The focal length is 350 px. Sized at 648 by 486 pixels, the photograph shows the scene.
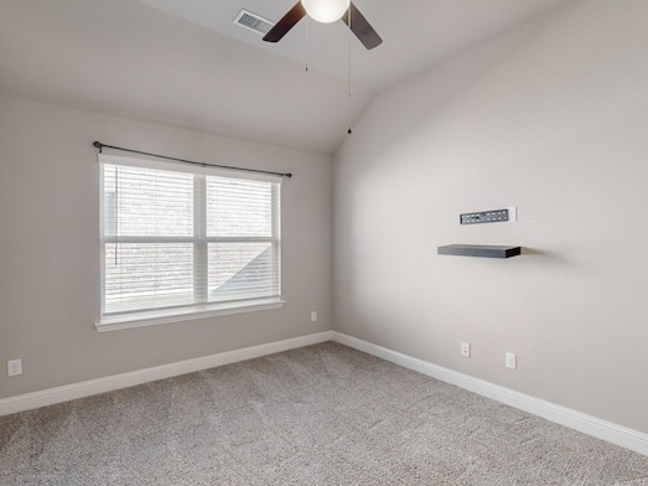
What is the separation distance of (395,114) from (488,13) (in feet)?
3.87

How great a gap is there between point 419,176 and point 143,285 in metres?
2.76

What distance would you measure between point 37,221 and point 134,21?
1.65 metres

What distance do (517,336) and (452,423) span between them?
0.81 meters

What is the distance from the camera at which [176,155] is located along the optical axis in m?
3.26

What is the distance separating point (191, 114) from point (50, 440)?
2.69 meters

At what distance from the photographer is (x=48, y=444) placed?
2.14 metres

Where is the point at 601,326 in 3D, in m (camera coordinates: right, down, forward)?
(1.75, 0.53, 2.30)

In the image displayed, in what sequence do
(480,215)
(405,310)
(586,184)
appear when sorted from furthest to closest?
(405,310) > (480,215) > (586,184)

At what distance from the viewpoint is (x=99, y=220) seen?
288 centimetres

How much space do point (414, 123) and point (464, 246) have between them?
1293 millimetres

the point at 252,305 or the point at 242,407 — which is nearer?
the point at 242,407

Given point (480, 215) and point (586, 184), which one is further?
point (480, 215)

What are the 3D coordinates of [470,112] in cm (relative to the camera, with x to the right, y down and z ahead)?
(120, -108, 293)

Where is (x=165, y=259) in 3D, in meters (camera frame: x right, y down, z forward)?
(-1.51, 0.16, 3.29)

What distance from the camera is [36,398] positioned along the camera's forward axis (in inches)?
102

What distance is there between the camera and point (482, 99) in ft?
9.36

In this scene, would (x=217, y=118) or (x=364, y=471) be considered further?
(x=217, y=118)

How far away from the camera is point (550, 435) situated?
2.33m

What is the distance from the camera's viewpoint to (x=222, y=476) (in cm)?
190

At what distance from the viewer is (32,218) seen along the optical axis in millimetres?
2601

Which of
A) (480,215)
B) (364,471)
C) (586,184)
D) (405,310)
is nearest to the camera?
(364,471)

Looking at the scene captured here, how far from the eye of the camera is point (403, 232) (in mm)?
3500
